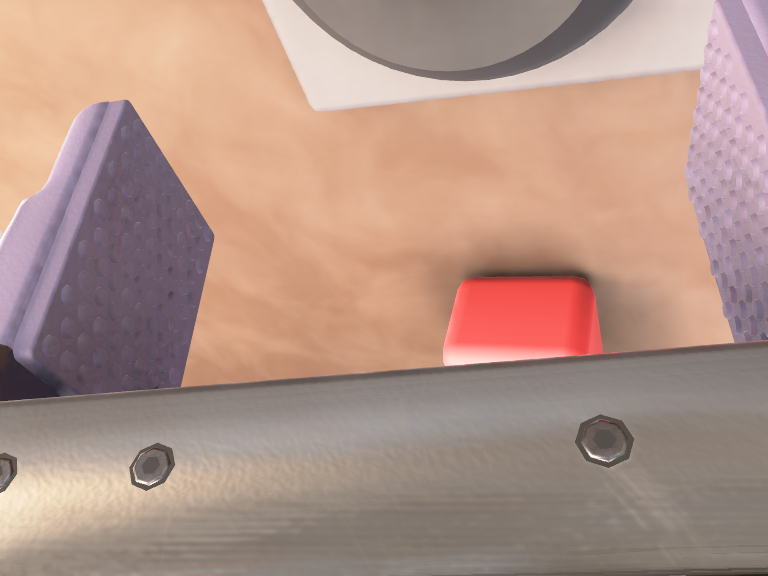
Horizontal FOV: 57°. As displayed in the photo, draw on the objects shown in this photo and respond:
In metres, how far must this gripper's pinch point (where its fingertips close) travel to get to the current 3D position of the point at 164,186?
0.048

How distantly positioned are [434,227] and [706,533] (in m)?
0.224

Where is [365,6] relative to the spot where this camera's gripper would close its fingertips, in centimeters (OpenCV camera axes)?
(-1.1, -4.0, 4.0)

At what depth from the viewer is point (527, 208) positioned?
25.5 cm

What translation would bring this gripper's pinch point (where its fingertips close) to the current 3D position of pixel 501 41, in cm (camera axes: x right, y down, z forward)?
(2.1, -3.1, 3.8)

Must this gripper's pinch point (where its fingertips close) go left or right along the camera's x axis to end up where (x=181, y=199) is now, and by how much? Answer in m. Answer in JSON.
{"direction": "left", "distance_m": 0.046}

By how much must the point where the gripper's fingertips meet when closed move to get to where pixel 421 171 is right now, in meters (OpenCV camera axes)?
(0.007, -0.015, 0.126)

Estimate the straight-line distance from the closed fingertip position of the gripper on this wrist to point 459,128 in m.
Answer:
0.112

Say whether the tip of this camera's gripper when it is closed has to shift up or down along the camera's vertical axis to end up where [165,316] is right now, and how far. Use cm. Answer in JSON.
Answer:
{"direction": "down", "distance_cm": 3.2}

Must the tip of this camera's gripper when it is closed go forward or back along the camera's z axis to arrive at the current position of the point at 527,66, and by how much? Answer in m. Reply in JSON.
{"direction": "forward", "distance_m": 0.051}

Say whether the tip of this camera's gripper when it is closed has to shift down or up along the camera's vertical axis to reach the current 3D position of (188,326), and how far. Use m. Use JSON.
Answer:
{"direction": "down", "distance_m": 0.035}

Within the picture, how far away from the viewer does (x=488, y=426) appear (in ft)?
0.212

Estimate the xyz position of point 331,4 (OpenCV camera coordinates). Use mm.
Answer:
(-13, -68, 170)

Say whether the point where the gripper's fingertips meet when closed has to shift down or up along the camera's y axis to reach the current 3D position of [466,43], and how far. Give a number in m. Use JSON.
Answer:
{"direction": "up", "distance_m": 0.031}

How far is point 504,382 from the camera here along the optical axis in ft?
0.220

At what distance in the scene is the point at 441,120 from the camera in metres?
0.235

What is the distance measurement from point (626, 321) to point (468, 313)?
69 mm

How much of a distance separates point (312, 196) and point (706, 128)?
0.607 feet

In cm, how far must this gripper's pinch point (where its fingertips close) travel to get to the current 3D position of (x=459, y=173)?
12.5

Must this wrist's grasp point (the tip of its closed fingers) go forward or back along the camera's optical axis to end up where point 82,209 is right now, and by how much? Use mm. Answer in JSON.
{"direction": "back", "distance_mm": 21}
